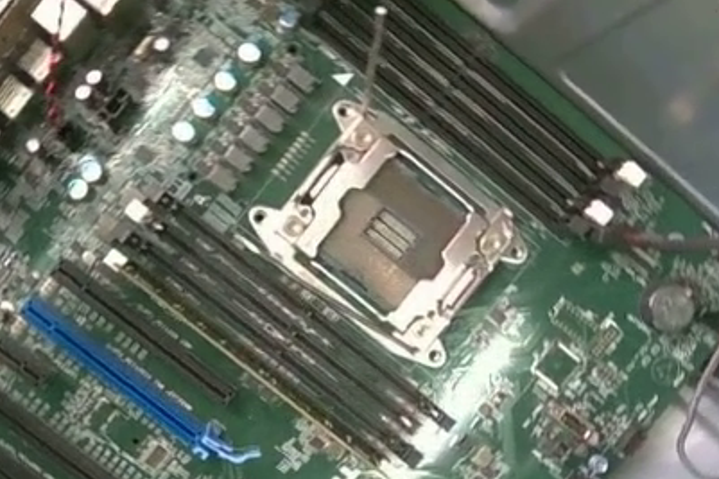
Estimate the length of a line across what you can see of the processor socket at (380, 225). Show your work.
Real span ≈ 8.3 cm
Edges: (312, 172), (469, 295)
Span in pixels = sqrt((469 - 312)^2 + (295 - 172)^2) = 199 px
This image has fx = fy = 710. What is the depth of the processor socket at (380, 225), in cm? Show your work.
Distance from the camera = focal length * real span / span in pixels = 710 * 8.3 / 199 = 29.6 cm
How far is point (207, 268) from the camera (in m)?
0.291
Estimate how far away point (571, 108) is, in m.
0.298
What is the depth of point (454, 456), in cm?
30.5
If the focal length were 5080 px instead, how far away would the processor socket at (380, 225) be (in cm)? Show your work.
Distance from the camera = focal length * real span / span in pixels = 5080 * 8.3 / 199 = 211.9 cm
